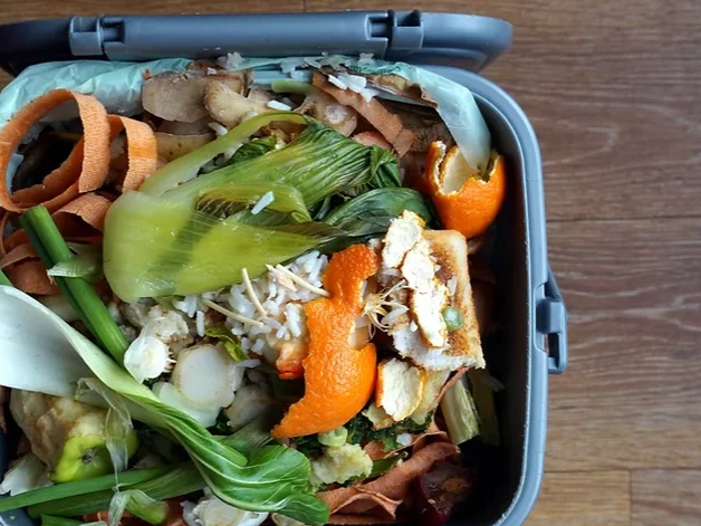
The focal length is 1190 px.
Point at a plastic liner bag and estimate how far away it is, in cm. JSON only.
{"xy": [132, 77], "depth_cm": 49.4}
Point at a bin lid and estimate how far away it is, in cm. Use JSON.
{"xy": [255, 38], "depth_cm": 48.1}
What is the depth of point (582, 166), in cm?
59.2
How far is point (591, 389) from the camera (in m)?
0.597
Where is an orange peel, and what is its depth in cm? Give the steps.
Location: (334, 350)
Opposite edges: (314, 432), (356, 245)
Span in pixels = √((356 - 314)² + (432 - 245)²) = 192 px
Actual span ≈ 7.5 cm
Depth = focal length × actual span / span in pixels = 1190 × 7.5 / 192 = 46.5 cm
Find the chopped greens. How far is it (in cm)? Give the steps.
Location: (211, 242)
Opposite edges: (104, 267), (385, 151)
Span in pixels = √((385 - 104)² + (267 - 151)²) = 304 px
Actual span ≈ 12.0 cm
Depth = focal length × actual span / span in pixels = 1190 × 12.0 / 304 = 47.0 cm
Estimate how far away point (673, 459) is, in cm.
60.1
